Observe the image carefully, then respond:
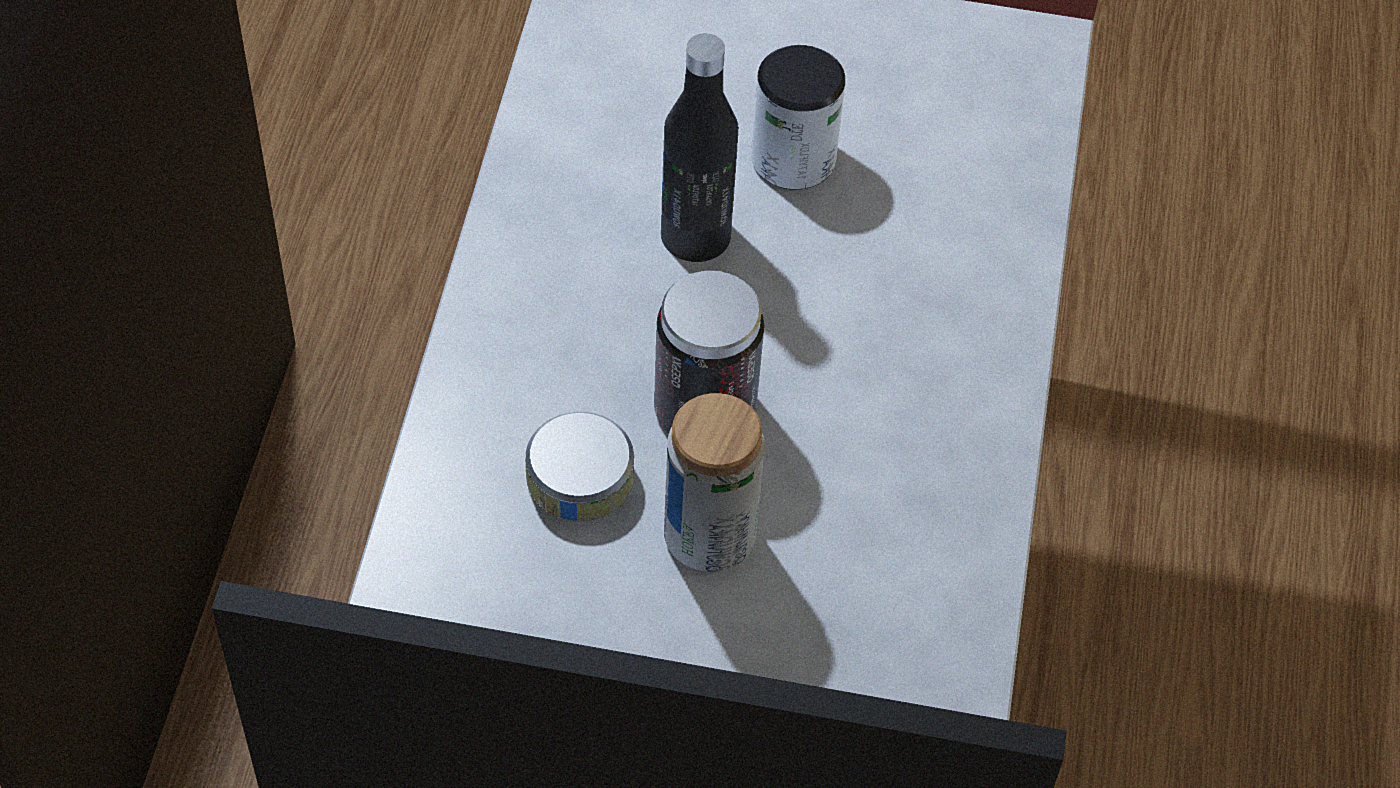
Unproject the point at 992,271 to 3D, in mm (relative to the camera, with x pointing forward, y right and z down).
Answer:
(2055, 247, -104)

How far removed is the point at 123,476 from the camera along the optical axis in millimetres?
2327

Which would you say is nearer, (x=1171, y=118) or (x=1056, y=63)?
(x=1056, y=63)

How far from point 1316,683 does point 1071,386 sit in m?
0.46

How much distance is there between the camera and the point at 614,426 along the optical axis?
1910mm

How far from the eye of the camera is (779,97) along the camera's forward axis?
2012 mm

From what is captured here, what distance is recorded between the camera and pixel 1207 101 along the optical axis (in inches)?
125.32

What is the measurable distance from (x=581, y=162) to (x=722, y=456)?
44.3cm

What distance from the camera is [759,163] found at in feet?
6.86

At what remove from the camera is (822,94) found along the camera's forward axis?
201.6cm

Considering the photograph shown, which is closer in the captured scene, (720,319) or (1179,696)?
(720,319)

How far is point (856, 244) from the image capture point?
2067 mm

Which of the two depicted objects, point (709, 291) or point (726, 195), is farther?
point (726, 195)

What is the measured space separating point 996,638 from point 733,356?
0.29m

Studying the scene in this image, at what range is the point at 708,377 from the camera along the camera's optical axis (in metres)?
1.86

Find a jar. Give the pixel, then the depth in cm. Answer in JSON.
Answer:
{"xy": [707, 342], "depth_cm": 183.6}

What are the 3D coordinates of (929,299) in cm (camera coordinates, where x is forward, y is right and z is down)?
(203.6, 19.2, -7.9)

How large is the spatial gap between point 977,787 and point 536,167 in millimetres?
804
